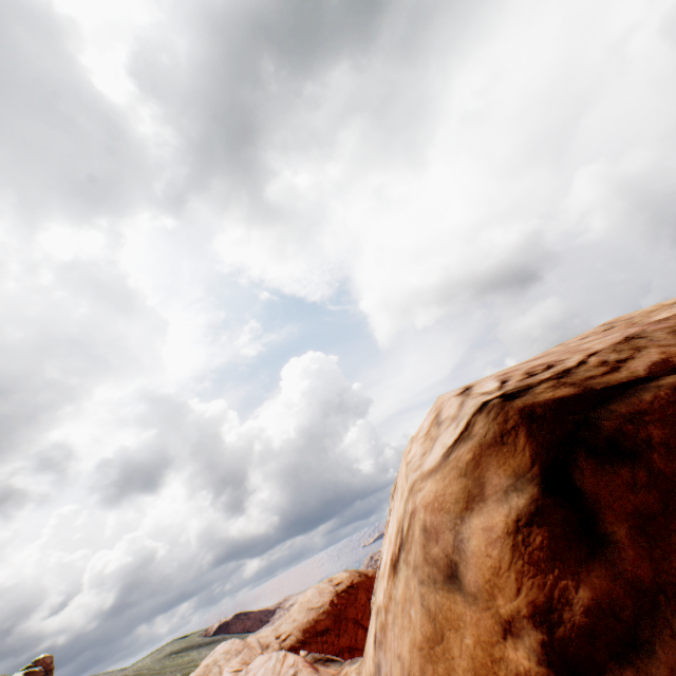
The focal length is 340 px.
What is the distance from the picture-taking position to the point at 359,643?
2327 centimetres

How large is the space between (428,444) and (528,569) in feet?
4.58

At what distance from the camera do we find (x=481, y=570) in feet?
6.07

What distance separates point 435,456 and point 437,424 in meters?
0.55

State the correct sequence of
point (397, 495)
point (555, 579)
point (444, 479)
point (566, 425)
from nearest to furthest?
point (555, 579)
point (566, 425)
point (444, 479)
point (397, 495)

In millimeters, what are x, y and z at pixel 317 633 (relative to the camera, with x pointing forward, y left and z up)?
(23266, 1418, -20321)

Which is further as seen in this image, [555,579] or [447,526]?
[447,526]

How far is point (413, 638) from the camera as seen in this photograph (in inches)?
86.5

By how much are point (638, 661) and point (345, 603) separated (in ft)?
97.5

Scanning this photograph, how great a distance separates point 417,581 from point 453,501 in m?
0.61

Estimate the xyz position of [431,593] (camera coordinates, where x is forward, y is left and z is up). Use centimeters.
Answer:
(211, -58, -159)

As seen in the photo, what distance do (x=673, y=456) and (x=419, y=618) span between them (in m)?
1.71

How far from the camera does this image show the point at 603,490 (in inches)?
65.8

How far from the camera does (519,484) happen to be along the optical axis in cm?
189

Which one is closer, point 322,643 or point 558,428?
point 558,428

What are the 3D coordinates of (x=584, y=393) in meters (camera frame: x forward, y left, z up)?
(2.08, -1.51, -0.34)

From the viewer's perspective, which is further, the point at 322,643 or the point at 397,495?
the point at 322,643

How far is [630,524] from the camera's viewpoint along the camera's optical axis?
1554mm

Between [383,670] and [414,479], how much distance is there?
1.57 meters

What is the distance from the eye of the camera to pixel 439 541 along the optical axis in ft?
6.98

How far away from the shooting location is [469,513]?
2035mm

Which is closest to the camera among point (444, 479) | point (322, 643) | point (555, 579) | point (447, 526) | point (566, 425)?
point (555, 579)

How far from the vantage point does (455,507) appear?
83.5 inches
